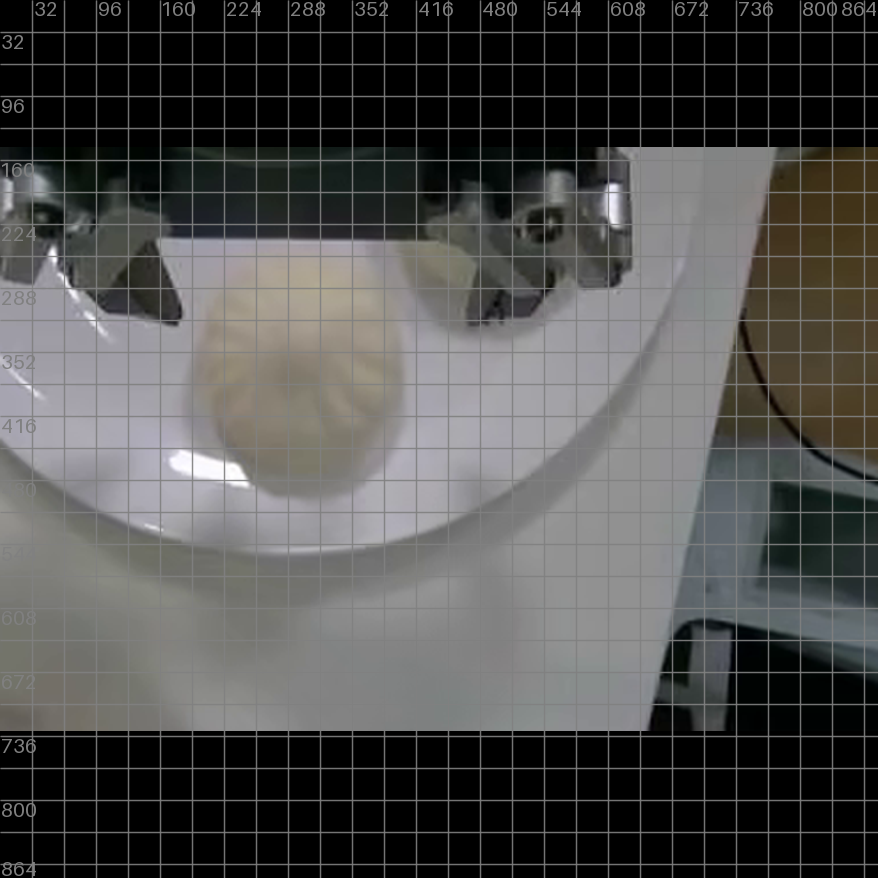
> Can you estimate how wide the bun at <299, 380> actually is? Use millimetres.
Around 86 millimeters.
